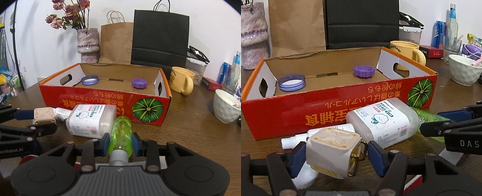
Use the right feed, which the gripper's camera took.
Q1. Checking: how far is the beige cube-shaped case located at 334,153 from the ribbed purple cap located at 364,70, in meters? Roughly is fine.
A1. 0.31 meters

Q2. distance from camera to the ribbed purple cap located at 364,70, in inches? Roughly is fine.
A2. Somewhere near 16 inches.

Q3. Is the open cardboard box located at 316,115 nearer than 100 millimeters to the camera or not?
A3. no

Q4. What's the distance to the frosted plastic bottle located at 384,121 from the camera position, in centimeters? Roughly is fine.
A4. Depth: 20 centimeters.

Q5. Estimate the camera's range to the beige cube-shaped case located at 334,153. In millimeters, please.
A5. 127 millimeters or so.

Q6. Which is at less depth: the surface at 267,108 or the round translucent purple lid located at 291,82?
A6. Closer: the surface at 267,108

